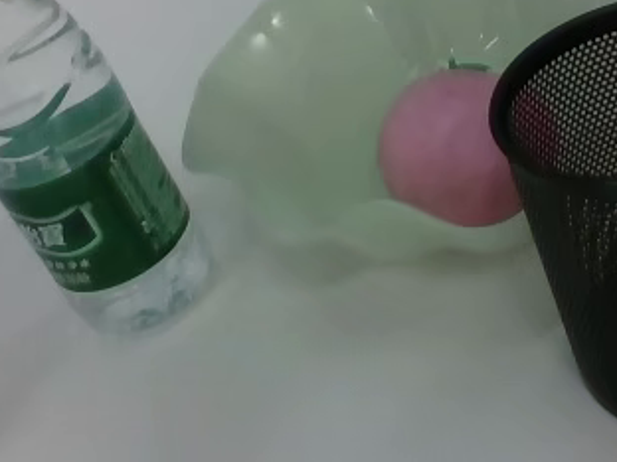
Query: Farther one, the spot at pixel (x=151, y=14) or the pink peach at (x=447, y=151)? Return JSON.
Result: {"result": "spot at pixel (x=151, y=14)"}
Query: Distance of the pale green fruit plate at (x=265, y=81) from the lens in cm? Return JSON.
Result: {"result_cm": 51.6}
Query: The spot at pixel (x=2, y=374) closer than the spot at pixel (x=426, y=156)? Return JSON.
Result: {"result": false}
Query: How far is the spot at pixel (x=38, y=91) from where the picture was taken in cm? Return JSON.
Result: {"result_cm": 41.9}
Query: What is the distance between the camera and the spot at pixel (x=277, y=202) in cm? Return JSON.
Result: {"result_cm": 44.9}
